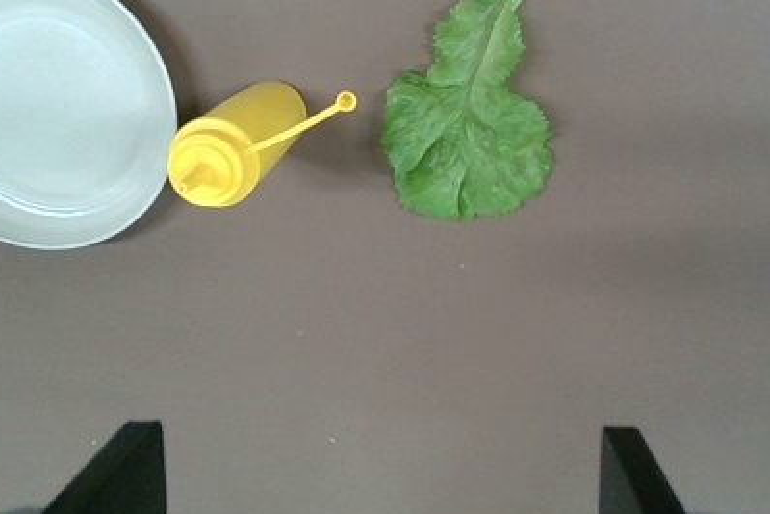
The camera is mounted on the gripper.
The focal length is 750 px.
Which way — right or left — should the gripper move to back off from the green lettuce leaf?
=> left
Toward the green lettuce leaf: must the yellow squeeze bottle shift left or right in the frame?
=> right
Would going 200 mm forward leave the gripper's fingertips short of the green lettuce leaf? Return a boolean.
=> True
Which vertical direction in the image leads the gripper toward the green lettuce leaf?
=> up
